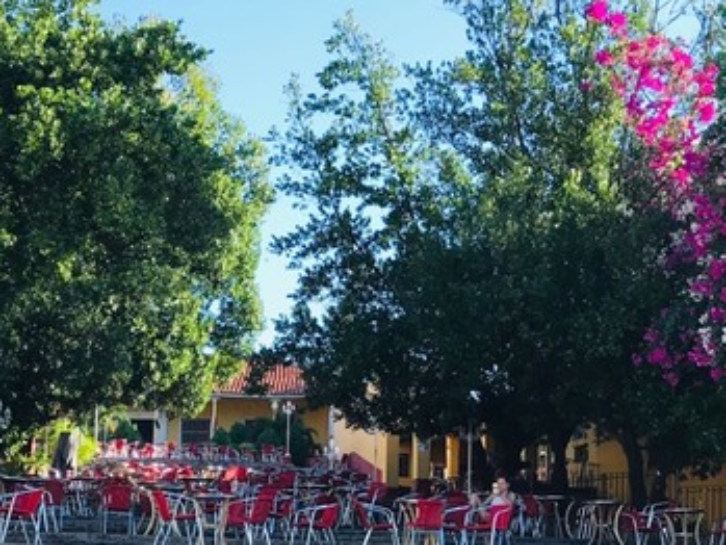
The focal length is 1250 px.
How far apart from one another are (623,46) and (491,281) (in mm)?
4192

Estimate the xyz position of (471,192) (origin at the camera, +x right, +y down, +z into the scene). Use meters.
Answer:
(1.51, -1.11, 18.30)

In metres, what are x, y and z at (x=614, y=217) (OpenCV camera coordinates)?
(3.32, -0.70, 17.26)

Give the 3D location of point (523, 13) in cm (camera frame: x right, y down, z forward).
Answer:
(231, -377, 1932)

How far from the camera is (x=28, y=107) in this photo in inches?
507

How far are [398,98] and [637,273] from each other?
16.9 ft

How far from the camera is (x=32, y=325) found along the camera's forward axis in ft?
67.6

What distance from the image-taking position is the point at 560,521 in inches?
731

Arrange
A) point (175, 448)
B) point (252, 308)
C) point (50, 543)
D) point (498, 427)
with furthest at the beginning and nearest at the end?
point (175, 448) > point (252, 308) > point (498, 427) > point (50, 543)

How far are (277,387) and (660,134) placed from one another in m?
20.7

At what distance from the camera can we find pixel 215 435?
1397 inches

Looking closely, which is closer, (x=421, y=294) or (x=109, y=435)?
(x=421, y=294)

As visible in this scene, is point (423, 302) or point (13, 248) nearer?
point (13, 248)

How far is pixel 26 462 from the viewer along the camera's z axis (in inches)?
911

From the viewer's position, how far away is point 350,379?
18.5 meters

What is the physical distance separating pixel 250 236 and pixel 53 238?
39.3 ft

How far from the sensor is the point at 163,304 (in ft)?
71.8

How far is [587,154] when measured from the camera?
1829 centimetres

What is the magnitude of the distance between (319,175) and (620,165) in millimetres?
4451

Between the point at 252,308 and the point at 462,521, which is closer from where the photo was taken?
the point at 462,521

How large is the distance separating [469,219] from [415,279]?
112cm

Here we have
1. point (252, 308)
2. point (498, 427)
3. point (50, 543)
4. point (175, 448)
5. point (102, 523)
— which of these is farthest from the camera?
point (175, 448)

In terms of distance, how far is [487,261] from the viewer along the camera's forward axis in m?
17.3
